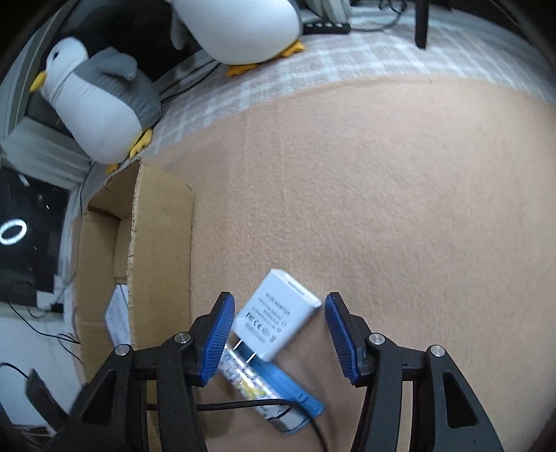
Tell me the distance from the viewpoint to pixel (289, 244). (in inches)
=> approximately 5.7 in
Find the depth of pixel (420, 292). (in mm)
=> approximately 107 mm
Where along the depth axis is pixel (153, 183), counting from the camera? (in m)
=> approximately 0.135 m
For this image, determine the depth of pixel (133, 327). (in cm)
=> approximately 10.3 cm
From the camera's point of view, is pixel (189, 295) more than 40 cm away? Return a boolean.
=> false
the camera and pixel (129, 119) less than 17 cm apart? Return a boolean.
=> false
